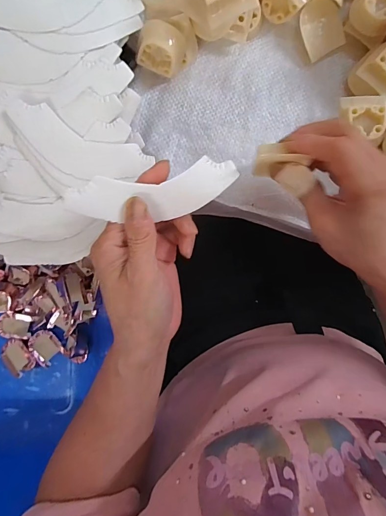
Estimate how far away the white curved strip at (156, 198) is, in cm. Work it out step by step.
Endpoints: (68, 207), (239, 175)
True size ~ 12.0 cm
Size in pixels = sqrt((239 - 68)**2 + (207 - 175)**2) = 174 px
Focal length ~ 330 px
Distance from the camera = focal length * true size / size in pixels = 330 * 12.0 / 174 = 22.8 cm
